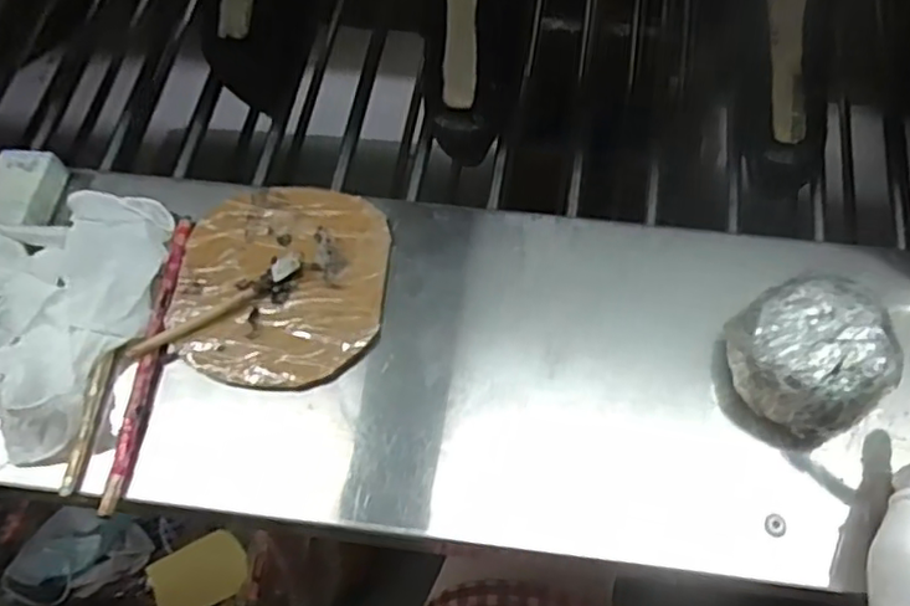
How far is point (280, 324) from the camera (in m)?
0.50
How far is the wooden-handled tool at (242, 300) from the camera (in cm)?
48.7
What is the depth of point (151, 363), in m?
0.48
